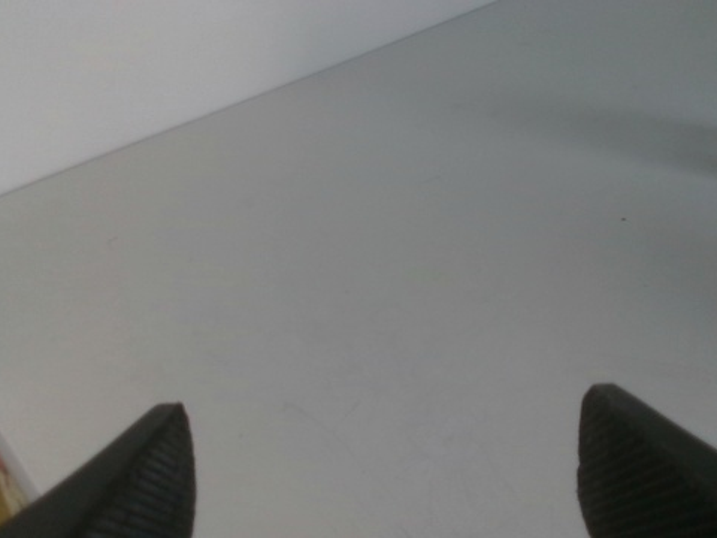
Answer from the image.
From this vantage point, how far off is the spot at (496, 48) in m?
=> 0.725 m
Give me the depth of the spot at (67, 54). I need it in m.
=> 0.574 m
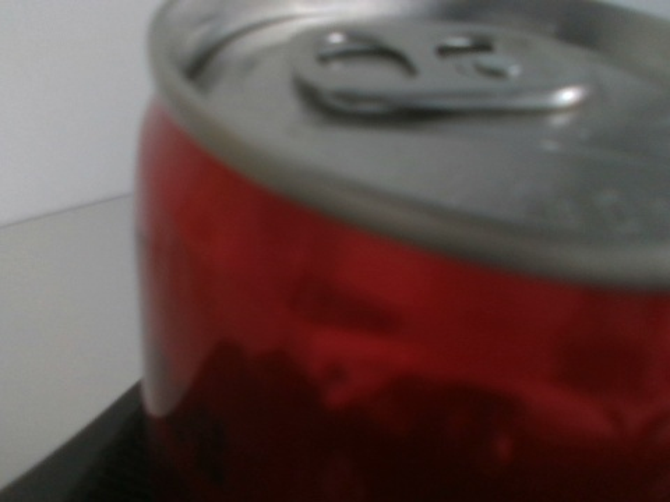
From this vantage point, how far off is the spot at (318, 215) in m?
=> 0.424 m
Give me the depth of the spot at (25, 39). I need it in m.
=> 0.242 m
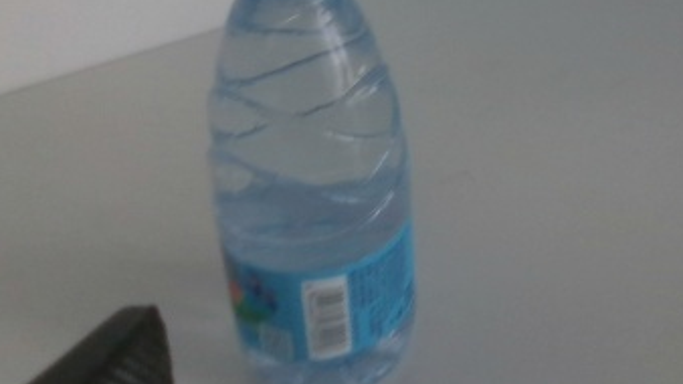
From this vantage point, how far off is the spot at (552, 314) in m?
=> 0.354 m
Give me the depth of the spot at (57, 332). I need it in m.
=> 0.372 m
